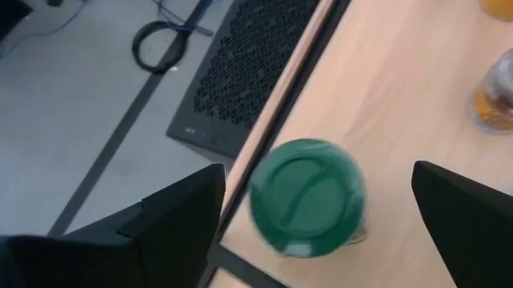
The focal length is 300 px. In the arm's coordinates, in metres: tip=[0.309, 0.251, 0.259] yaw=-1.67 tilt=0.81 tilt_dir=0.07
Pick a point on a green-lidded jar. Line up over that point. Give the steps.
Green-lidded jar: at (307, 198)
Going straight down, the gripper lands at: (324, 178)
Offset right in the picture ≈ -0.006 m
Offset up in the picture ≈ -0.007 m
Picture right, in the arm's axes = (cos(yaw), sin(yaw)) = (cos(-1.67), sin(-1.67)) = (-0.099, -0.995)
Picture up, in the arm's axes = (-sin(yaw), cos(yaw)) = (0.995, -0.099)
Move = offset right × picture right + offset up × picture up = -0.006 × (-0.099, -0.995) + (-0.007) × (0.995, -0.099) = (-0.006, 0.007) m
Target = tip + move = (0.309, 0.251) + (-0.006, 0.007) = (0.303, 0.258) m
Length of the move = √((-0.006)² + 0.007²) = 0.009 m
Lined up already (within 0.02 m)? 0.009 < 0.02, so yes
